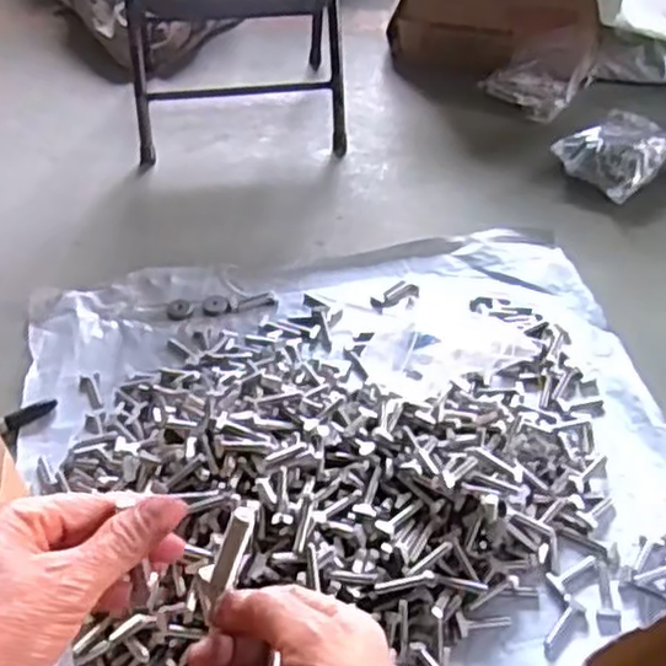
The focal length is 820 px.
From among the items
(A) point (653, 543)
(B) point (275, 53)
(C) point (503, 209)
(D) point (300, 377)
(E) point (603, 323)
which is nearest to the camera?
(A) point (653, 543)

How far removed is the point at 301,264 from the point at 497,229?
28.6 centimetres

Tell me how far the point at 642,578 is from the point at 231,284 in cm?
60.0

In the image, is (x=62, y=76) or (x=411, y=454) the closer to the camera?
(x=411, y=454)

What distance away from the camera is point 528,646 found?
74.5 centimetres

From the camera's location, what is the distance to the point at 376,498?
795 millimetres

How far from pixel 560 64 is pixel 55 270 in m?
0.92

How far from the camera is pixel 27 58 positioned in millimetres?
1550

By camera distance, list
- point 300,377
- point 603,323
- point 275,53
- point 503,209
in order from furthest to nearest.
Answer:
point 275,53 → point 503,209 → point 603,323 → point 300,377

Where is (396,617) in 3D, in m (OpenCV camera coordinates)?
(0.056, 0.249, 0.732)

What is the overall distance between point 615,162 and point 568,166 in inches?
2.69

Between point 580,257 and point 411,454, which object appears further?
point 580,257

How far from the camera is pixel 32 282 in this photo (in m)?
1.09

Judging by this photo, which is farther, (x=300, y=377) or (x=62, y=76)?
(x=62, y=76)

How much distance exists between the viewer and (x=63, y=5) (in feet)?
5.44

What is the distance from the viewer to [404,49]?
1.51 meters

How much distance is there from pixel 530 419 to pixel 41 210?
0.77 m

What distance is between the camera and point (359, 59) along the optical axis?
1.54 metres

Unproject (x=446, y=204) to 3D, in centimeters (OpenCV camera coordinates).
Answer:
(16.9, -19.1, 121.8)

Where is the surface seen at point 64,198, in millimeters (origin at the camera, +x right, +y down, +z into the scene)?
(-408, -205, 1251)

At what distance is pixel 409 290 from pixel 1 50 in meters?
1.01

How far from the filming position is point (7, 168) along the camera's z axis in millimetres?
1297

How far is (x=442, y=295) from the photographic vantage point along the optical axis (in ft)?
3.50
